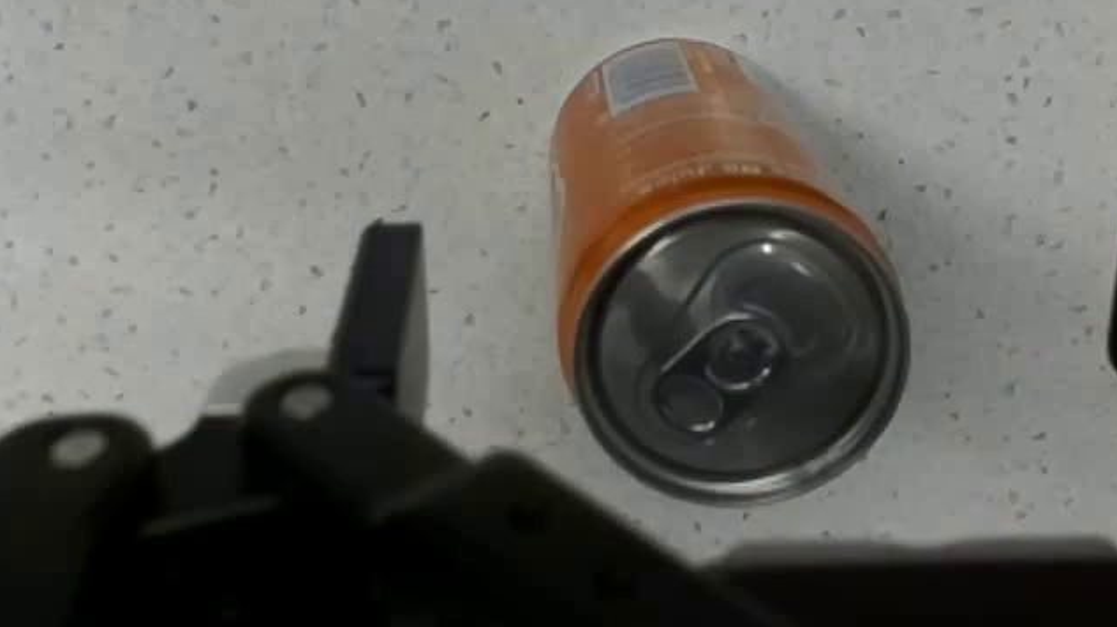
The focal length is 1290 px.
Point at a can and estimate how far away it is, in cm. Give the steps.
Location: (733, 326)
Opposite edges: (563, 369), (833, 193)
Span in pixels = √((833 − 563)² + (369 − 193)²) = 322 px
Real span ≈ 5.2 cm
Depth = focal length × real span / span in pixels = 1290 × 5.2 / 322 = 20.8 cm
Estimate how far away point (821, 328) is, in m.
0.209
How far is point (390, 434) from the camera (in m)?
0.111
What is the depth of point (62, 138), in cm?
30.2
